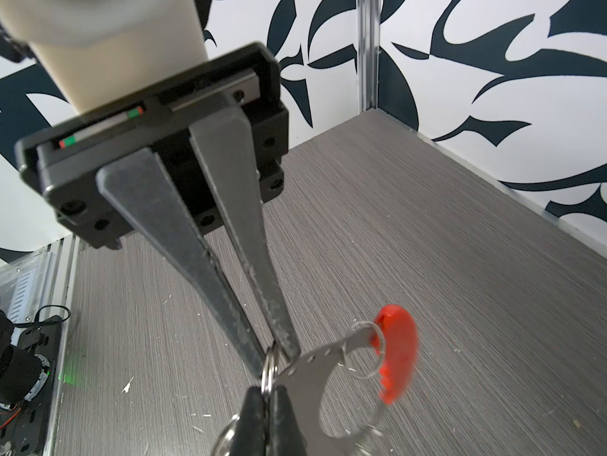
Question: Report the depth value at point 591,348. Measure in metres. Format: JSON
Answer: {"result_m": 0.335}

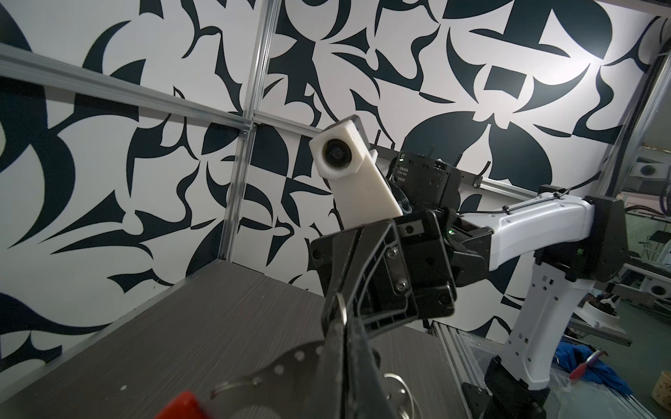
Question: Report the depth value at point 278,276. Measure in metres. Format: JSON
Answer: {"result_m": 0.816}

